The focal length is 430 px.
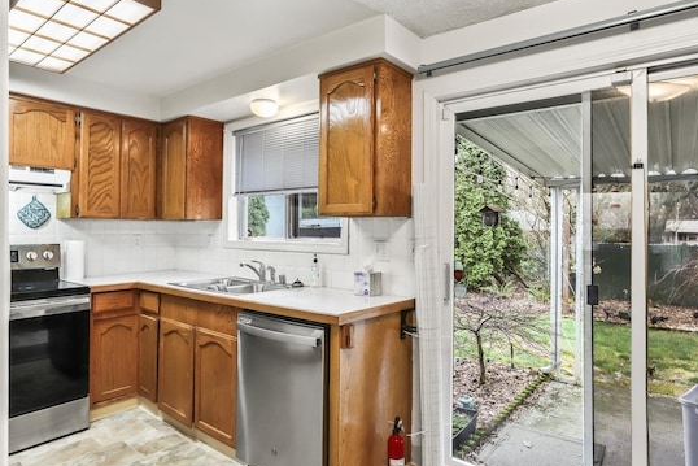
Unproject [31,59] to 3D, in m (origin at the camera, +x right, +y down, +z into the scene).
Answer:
(-1.99, -1.09, 2.78)

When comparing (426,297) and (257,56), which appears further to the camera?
(257,56)

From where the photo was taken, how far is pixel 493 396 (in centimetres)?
243

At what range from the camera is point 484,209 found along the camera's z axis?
7.94 ft

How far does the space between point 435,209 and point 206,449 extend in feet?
6.66

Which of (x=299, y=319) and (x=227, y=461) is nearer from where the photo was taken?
(x=299, y=319)

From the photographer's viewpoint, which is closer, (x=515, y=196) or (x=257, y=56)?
(x=515, y=196)

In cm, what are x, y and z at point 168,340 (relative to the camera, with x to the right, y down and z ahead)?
(-123, 74, 300)

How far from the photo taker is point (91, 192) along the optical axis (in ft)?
11.3

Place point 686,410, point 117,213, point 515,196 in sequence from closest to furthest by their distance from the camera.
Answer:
point 686,410 < point 515,196 < point 117,213

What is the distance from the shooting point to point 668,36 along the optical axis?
1.75m

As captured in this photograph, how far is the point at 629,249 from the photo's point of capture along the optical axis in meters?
1.89

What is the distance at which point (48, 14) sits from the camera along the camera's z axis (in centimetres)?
218

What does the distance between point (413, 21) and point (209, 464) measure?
2747 mm

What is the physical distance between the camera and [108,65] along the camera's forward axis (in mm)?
3034

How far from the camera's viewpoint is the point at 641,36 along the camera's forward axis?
5.95 ft

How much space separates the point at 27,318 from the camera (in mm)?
2694

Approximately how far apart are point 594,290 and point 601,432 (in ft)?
2.18

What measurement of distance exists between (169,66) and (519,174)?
2436 millimetres

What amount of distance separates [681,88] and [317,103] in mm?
2118

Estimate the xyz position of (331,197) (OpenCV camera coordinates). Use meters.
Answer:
(-0.10, -0.20, 2.53)

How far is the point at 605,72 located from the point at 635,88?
16 centimetres

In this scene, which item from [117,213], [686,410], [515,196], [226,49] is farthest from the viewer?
[117,213]
